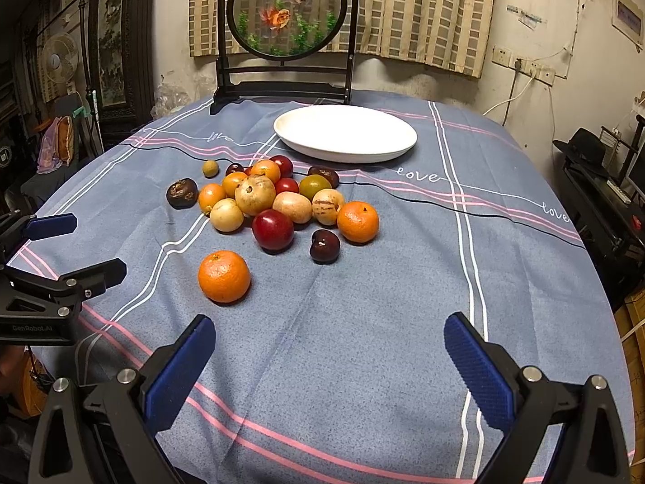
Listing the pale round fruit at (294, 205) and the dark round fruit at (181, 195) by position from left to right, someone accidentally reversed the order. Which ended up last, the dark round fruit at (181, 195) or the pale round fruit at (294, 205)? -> the dark round fruit
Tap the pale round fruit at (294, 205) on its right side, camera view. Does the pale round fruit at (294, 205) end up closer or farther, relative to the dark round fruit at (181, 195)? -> closer
